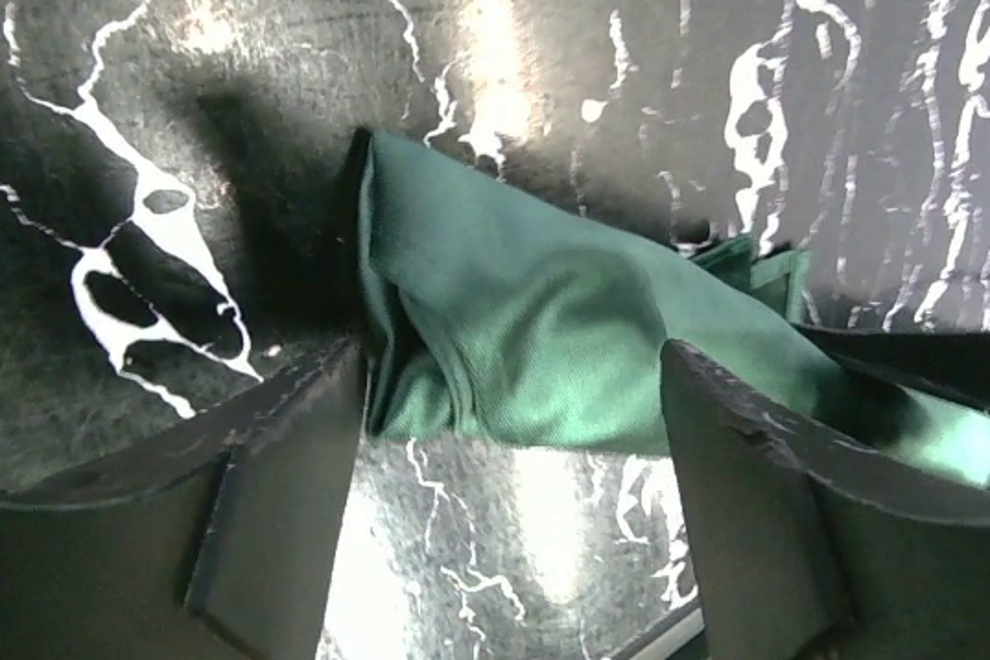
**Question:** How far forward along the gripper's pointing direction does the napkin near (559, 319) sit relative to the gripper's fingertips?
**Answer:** around 1 centimeter

